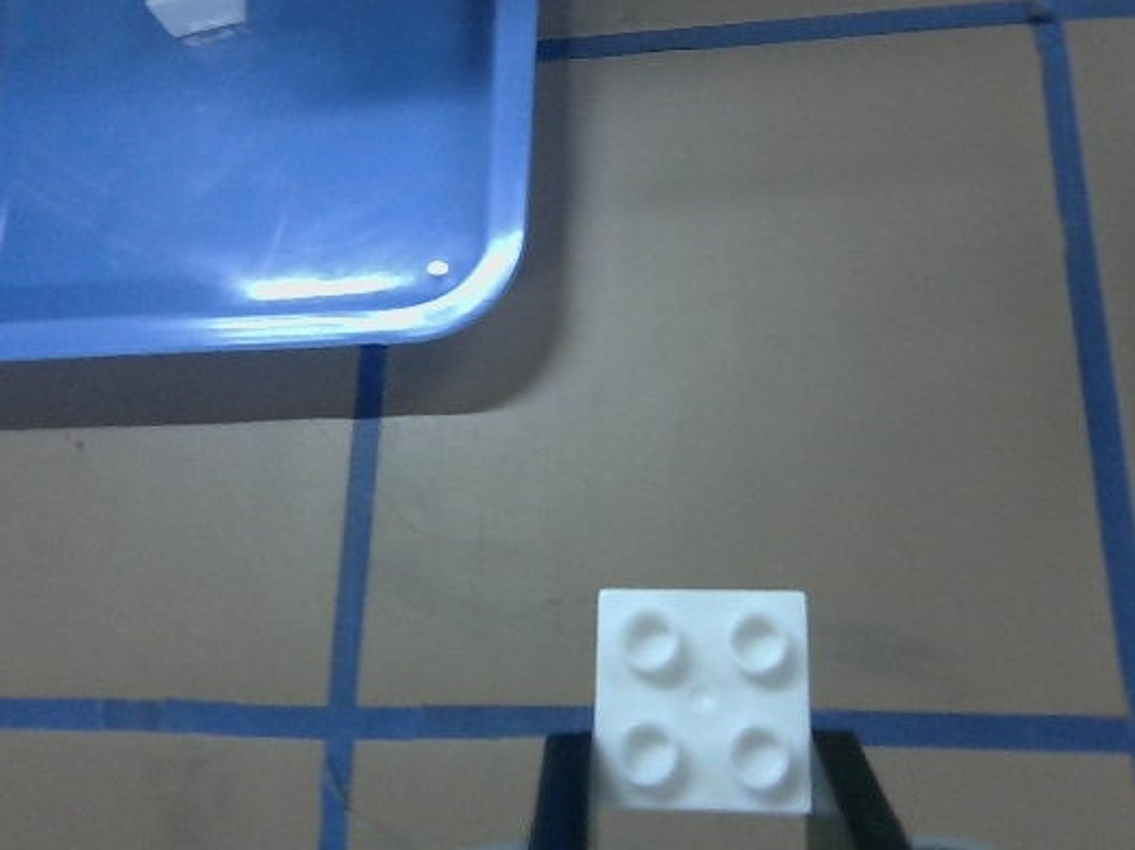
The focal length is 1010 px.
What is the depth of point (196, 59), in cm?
40.7
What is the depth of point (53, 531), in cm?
35.5
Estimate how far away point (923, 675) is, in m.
0.29
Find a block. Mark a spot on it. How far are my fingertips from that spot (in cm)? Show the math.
Where the fingertips would meet: at (703, 803), depth ≈ 16.0 cm
Block: at (701, 714), depth ≈ 14.8 cm
Ahead = object depth − fingertip depth = 14.8 − 16.0 = -1.2 cm
Right of the fingertips ≈ -0.1 cm
Down from the fingertips ≈ -1.8 cm
Straight-line distance = √(ahead² + right² + down²) = √((-1.2)² + (-0.1)² + (-1.8)²) = 2.2 cm
